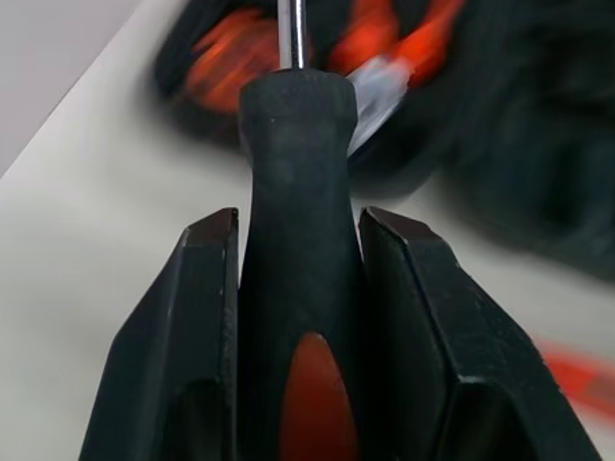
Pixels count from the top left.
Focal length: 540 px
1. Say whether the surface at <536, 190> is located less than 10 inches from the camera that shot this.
Yes
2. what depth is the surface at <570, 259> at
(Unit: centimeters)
20.6 centimeters
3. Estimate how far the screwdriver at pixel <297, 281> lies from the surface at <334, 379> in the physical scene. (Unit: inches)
0.6 inches
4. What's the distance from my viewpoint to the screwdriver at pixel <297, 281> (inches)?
3.1 inches
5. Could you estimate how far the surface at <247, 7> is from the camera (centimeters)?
25.6 centimeters
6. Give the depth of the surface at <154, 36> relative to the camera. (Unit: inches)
10.1 inches
